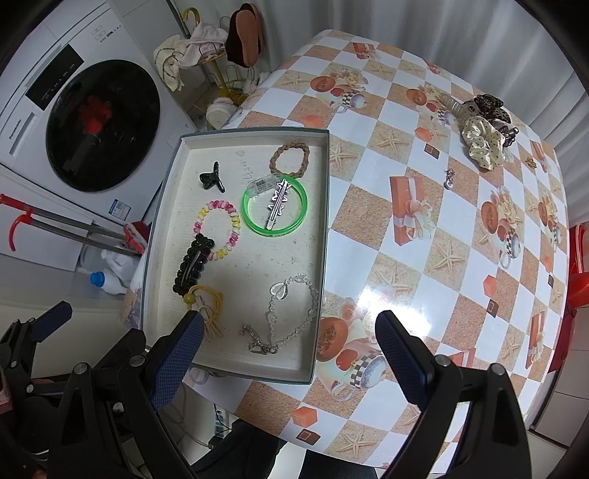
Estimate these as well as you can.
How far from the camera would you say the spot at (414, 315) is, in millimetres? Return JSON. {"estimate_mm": 231}
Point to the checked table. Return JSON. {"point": [441, 258]}
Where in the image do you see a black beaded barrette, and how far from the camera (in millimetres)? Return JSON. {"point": [191, 266], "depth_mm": 252}
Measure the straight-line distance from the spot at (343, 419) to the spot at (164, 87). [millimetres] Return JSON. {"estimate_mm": 1126}
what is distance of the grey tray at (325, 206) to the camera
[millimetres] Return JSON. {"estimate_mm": 243}
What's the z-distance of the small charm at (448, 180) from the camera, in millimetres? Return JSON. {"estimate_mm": 253}
